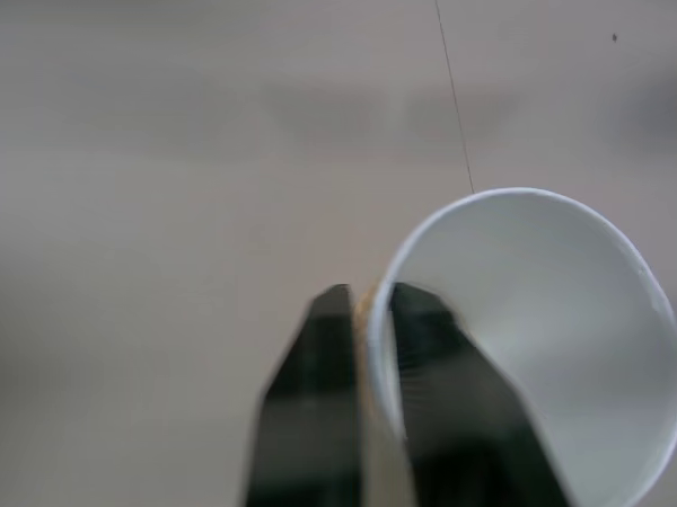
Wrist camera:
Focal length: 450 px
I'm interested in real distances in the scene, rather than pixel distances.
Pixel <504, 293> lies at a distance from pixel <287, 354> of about 8 cm.
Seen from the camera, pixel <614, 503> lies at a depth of 9 cm.
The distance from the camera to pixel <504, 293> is 13 cm.
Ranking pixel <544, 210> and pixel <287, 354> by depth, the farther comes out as pixel <544, 210>.
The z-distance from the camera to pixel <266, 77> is 18 cm.
